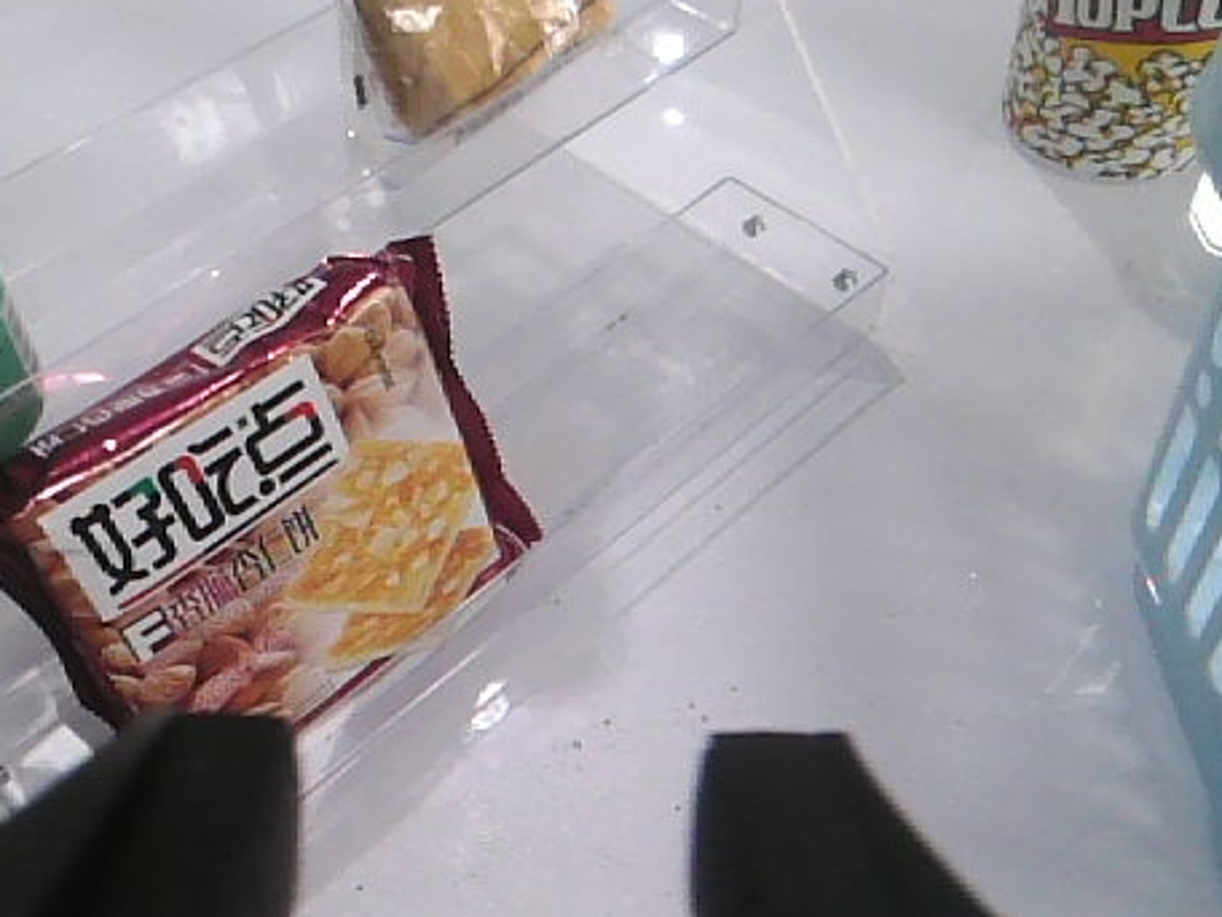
The maroon snack wrapper located at (261, 521) is approximately 136 mm in width.
The depth of the maroon snack wrapper located at (261, 521) is 351 mm.
